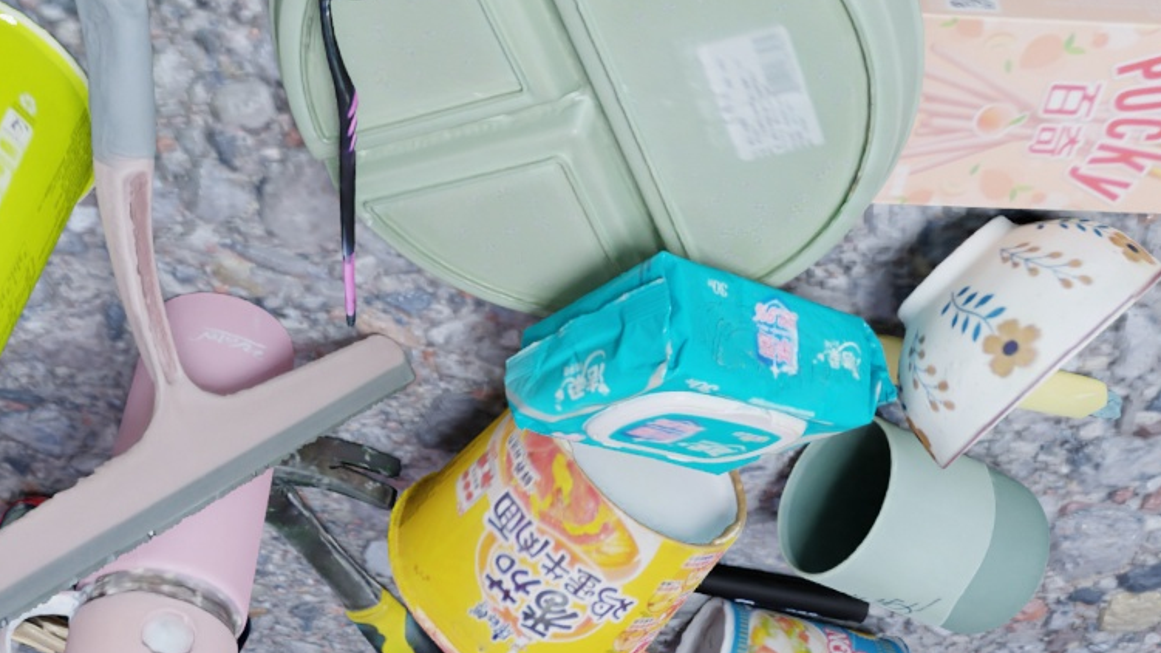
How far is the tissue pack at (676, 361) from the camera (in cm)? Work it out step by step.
Opposite edges: (530, 327), (881, 406)
True span ≈ 14.1 cm
Apparent span = sqrt((881 - 530)^2 + (406 - 327)^2) = 360 px
Focal length ≈ 1420 px
Distance from the camera = focal length * true span / apparent span = 1420 * 14.1 / 360 = 55.6 cm
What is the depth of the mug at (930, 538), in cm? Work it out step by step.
Opposite edges: (787, 478), (1042, 579)
True span ≈ 13.3 cm
Apparent span = sqrt((1042 - 787)^2 + (579 - 478)^2) = 274 px
Distance from the camera = focal length * true span / apparent span = 1420 * 13.3 / 274 = 68.9 cm
